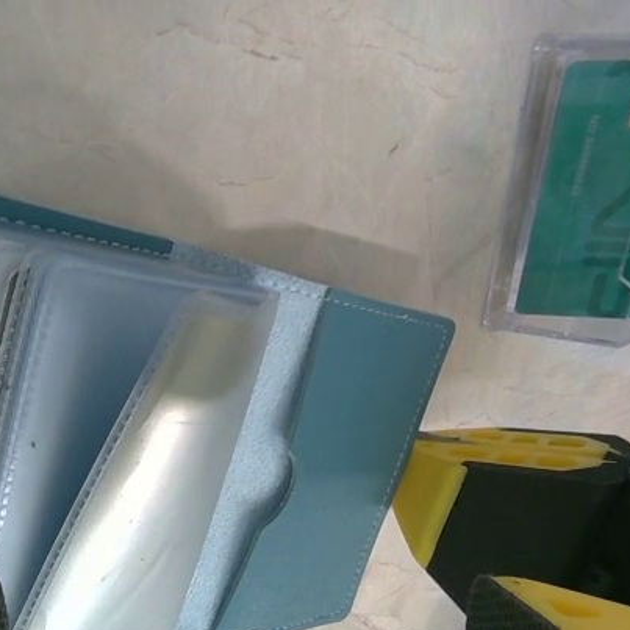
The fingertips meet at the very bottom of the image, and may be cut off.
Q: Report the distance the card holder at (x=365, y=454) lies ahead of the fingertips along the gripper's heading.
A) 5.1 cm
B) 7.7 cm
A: B
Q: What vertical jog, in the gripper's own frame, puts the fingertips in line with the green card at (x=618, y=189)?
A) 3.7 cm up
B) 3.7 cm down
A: A
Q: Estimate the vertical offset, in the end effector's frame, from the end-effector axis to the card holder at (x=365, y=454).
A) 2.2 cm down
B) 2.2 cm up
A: A
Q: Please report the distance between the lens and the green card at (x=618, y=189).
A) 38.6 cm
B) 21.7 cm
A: B
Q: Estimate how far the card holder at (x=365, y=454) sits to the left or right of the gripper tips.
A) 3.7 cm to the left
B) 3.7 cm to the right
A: B
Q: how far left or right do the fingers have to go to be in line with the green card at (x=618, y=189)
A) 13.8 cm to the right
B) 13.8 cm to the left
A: A
